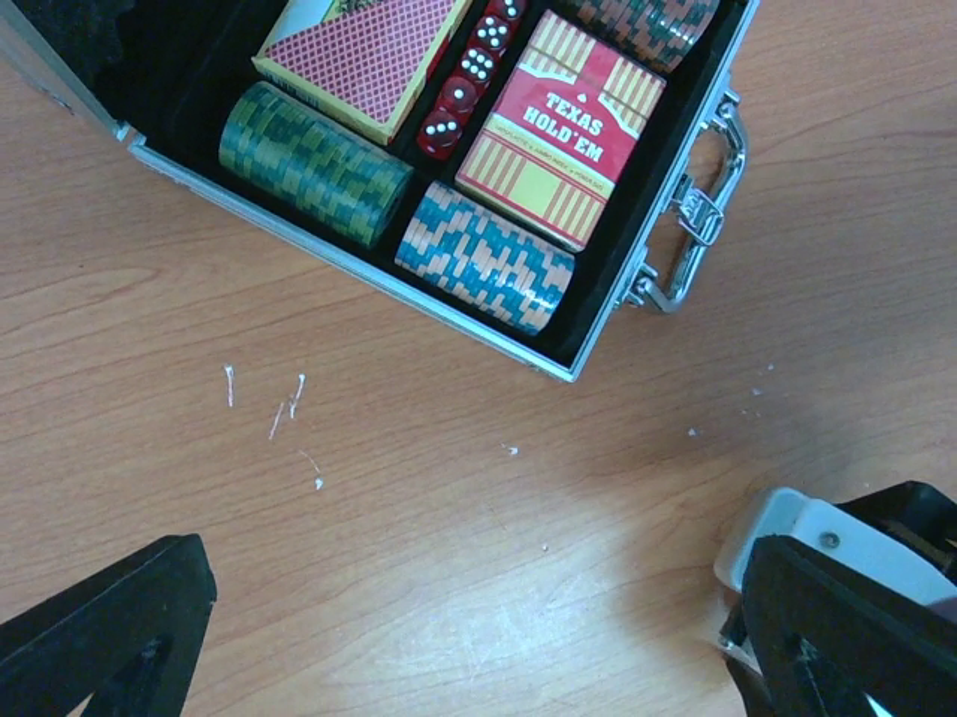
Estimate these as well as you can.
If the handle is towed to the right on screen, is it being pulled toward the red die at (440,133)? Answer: no
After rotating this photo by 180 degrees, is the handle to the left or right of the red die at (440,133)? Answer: left
